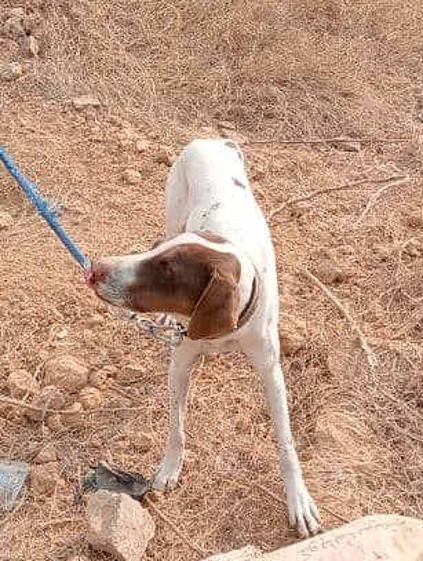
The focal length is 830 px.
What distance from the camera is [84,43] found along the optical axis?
5129mm

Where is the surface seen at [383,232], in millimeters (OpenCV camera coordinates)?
(794, -223, 3841)

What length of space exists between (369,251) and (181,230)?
1.09 meters

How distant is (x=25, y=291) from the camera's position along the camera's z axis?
3.39 meters

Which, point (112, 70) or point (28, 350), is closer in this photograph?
point (28, 350)

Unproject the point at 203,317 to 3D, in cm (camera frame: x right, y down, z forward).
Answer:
(-2, 9, 205)

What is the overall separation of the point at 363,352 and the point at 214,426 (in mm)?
668

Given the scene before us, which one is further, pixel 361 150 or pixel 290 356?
pixel 361 150

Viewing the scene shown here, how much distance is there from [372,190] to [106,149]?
1.41m

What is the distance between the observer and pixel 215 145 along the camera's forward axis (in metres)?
3.05

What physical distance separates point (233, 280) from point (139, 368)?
109 centimetres

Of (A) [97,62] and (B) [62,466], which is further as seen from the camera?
(A) [97,62]

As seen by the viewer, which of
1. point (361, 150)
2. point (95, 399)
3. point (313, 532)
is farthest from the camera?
point (361, 150)

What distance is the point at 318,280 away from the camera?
139 inches

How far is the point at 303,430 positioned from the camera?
2849 millimetres

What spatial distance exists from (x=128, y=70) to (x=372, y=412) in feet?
9.50

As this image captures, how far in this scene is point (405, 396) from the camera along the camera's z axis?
294 centimetres

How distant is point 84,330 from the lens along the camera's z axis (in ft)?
10.5

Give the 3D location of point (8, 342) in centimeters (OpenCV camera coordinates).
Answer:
(-78, 24, 318)

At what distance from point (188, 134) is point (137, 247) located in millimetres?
1160

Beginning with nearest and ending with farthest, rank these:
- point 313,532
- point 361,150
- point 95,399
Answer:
point 313,532, point 95,399, point 361,150

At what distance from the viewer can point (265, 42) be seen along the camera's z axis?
17.1 ft

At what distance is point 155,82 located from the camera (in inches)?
194
